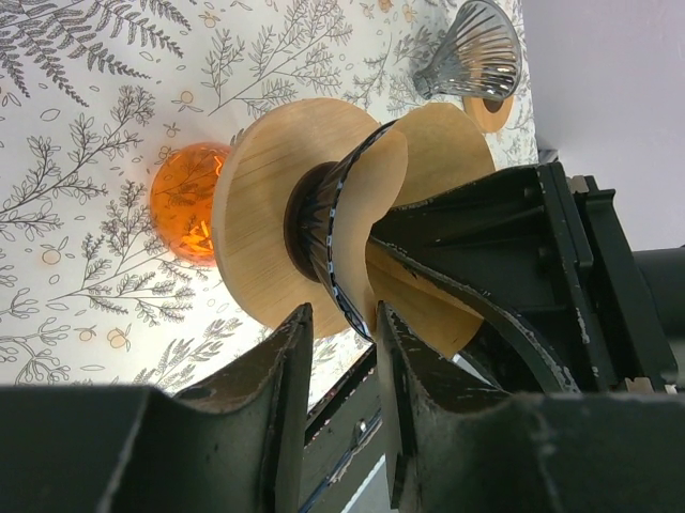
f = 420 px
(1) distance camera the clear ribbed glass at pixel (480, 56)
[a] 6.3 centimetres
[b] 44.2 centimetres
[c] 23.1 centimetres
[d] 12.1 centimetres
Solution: [b] 44.2 centimetres
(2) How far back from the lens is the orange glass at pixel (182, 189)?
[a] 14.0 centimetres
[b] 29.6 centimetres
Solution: [b] 29.6 centimetres
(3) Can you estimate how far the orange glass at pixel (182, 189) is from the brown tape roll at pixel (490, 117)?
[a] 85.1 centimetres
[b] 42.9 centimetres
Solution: [b] 42.9 centimetres
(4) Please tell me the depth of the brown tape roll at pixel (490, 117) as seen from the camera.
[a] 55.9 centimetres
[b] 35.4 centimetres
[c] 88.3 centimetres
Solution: [a] 55.9 centimetres
